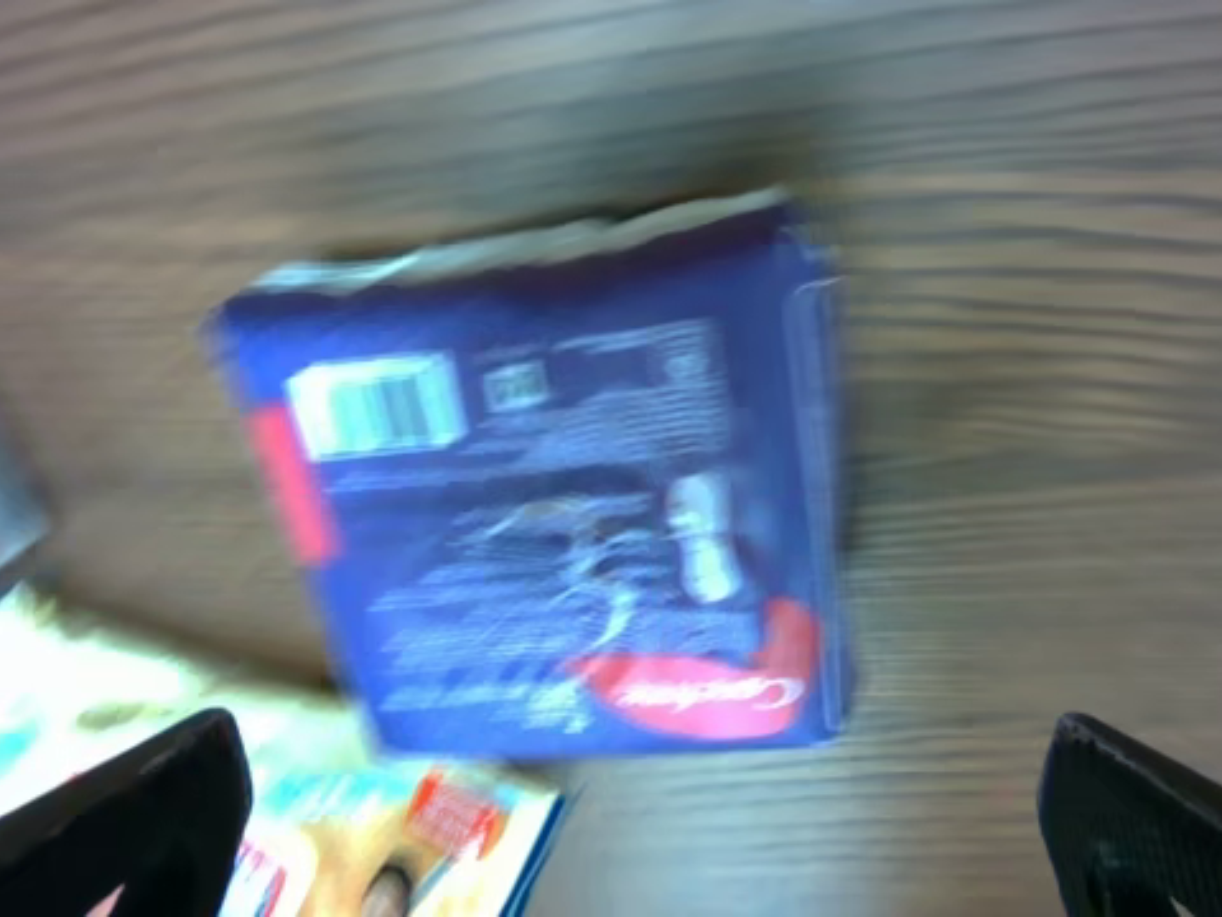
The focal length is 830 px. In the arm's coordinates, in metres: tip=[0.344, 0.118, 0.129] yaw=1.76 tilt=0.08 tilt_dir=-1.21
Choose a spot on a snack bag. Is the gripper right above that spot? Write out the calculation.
Snack bag: at (540, 398)
Where the gripper would land: (672, 461)
Offset right in the picture ≈ -0.026 m
Offset up in the picture ≈ 0.012 m
Picture right, in the arm's axes = (cos(yaw), sin(yaw)) = (cos(1.76), sin(1.76)) = (-0.188, 0.982)
Picture up, in the arm's axes = (-sin(yaw), cos(yaw)) = (-0.982, -0.188)
Move = offset right · picture right + offset up · picture up = -0.026 · (-0.188, 0.982) + 0.012 · (-0.982, -0.188) = (-0.007, -0.028) m
Target = tip + move = (0.344, 0.118) + (-0.007, -0.028) = (0.337, 0.090) m
Length of the move = √((-0.007)² + (-0.028)²) = 0.029 m
Lined up (within 0.02 m)? 0.029 ≥ 0.02, so no
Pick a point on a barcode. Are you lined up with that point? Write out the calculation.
Barcode: at (372, 406)
Where the gripper would land: (672, 461)
Offset right in the picture ≈ -0.061 m
Offset up in the picture ≈ 0.009 m
Picture right, in the arm's axes = (cos(yaw), sin(yaw)) = (cos(1.76), sin(1.76)) = (-0.188, 0.982)
Picture up, in the arm's axes = (-sin(yaw), cos(yaw)) = (-0.982, -0.188)
Move = offset right · picture right + offset up · picture up = -0.061 · (-0.188, 0.982) + 0.009 · (-0.982, -0.188) = (0.003, -0.062) m
Target = tip + move = (0.344, 0.118) + (0.003, -0.062) = (0.347, 0.056) m
Length of the move = √(0.003² + (-0.062)²) = 0.062 m
Lined up (within 0.02 m)? 0.062 ≥ 0.02, so no
